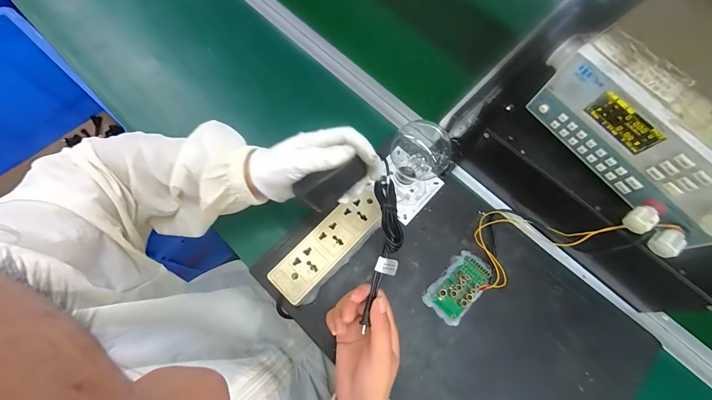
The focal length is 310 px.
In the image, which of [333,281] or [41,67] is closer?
[333,281]

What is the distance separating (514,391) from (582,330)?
0.122 meters

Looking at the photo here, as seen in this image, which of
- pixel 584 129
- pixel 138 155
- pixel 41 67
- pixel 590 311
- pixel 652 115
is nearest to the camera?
pixel 652 115

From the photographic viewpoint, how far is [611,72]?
0.927 feet

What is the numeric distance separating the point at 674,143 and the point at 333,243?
346mm

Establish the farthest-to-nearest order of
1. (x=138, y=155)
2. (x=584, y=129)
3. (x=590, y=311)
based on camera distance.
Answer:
(x=590, y=311) > (x=138, y=155) > (x=584, y=129)

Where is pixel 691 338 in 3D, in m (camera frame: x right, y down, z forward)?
(0.441, 0.182, 0.411)

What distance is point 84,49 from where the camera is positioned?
0.530 metres

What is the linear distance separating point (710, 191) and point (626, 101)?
0.101 meters

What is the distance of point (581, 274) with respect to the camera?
427mm

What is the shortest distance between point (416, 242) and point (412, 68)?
0.795m

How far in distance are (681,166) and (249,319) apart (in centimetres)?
47.5

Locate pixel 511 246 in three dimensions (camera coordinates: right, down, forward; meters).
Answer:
(0.216, 0.065, 0.435)

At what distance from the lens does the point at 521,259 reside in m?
0.428

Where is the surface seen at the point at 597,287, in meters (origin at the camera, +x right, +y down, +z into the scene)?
(0.323, 0.118, 0.419)

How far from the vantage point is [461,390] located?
1.215ft

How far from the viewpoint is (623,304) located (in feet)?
1.350

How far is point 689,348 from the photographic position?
0.403 m

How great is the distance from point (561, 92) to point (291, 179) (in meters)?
0.294

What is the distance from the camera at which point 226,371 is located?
269 mm

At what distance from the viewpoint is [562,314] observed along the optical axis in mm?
404

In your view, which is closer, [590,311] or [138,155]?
[138,155]

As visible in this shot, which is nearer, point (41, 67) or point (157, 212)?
point (157, 212)
